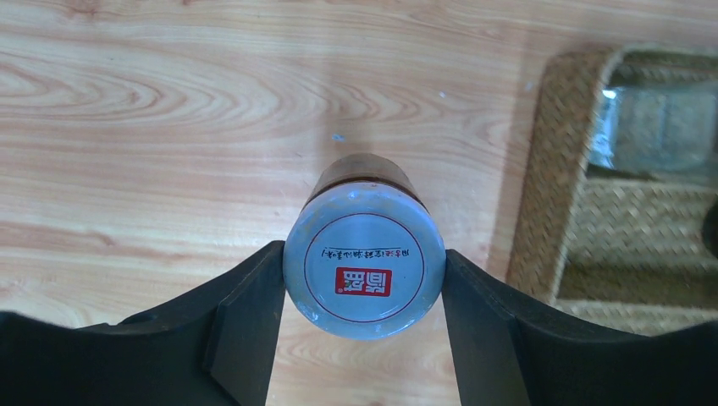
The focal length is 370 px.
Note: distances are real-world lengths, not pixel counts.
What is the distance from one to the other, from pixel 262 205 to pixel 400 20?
0.552ft

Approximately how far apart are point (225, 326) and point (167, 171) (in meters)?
0.23

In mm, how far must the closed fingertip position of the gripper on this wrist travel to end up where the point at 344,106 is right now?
150

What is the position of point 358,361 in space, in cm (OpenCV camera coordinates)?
(-0.6, 13.7, 32.2)

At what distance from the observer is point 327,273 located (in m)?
0.13

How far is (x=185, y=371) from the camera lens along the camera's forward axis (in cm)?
6.5

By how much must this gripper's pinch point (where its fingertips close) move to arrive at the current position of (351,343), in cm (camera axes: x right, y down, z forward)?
(-1.1, 10.1, 16.8)

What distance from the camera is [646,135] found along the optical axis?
22.6 centimetres

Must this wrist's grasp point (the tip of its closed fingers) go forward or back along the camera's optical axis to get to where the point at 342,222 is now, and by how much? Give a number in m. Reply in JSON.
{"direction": "back", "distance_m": 0.021}

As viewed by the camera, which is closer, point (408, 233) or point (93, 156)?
point (408, 233)

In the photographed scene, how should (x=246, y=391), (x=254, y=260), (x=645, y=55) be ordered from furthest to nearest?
(x=645, y=55) → (x=254, y=260) → (x=246, y=391)

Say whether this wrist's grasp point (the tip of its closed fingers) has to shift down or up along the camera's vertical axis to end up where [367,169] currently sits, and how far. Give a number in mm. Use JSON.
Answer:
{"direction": "up", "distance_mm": 35}

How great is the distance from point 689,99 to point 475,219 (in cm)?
15.0

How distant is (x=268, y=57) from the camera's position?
25.6 centimetres

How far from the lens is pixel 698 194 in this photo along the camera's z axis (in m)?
0.29

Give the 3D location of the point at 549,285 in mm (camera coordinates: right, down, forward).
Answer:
(124, 53, 245)

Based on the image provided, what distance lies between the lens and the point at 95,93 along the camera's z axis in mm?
257

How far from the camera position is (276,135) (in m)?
0.27

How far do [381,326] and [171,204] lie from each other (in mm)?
215

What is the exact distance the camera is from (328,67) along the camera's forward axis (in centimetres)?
26.0

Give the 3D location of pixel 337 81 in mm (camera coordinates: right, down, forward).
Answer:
(-20, -90, 262)

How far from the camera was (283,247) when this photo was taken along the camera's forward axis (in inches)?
5.47

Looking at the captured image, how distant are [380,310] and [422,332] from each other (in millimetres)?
198

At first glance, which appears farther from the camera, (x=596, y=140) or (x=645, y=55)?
(x=596, y=140)

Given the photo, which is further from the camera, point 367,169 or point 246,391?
point 367,169

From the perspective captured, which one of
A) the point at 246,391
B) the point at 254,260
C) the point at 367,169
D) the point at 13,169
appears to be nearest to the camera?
the point at 246,391

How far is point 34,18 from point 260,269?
27.3 cm
